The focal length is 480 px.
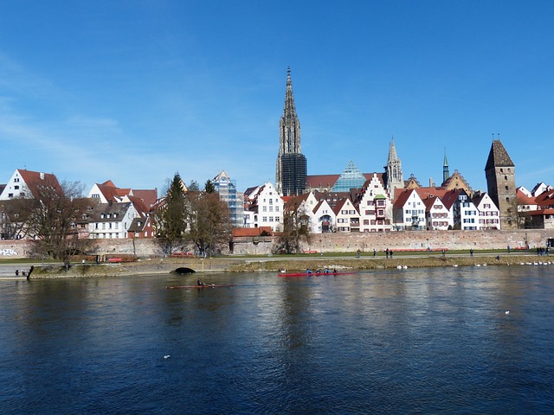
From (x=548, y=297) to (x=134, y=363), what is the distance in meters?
31.9

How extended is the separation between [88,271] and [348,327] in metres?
44.8

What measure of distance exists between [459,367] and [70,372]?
56.5 ft

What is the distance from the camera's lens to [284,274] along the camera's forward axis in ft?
193

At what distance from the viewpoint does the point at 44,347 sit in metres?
25.6

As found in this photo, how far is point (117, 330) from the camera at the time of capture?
28.9m

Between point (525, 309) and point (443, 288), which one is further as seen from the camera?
point (443, 288)

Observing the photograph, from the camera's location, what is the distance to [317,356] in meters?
22.8

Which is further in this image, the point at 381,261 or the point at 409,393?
the point at 381,261

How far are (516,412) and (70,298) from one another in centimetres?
3703

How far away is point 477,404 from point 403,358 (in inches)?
217

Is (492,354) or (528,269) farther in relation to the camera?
(528,269)

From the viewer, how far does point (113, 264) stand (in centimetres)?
6431

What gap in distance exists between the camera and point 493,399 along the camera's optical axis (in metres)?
17.2

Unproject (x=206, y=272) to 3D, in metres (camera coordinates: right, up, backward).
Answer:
(-9.58, -8.88, -64.81)

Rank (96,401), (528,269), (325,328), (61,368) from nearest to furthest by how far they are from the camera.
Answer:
(96,401)
(61,368)
(325,328)
(528,269)

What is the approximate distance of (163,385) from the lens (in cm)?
1931

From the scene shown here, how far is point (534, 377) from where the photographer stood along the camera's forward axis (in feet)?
63.9

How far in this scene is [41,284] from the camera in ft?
177

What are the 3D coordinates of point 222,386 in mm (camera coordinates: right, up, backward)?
(-2194, -7170, -19047)

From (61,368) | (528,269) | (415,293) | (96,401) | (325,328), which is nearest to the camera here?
(96,401)

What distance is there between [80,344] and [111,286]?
25860mm

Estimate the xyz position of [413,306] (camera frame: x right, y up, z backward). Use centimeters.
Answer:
(1003, -729, -3509)
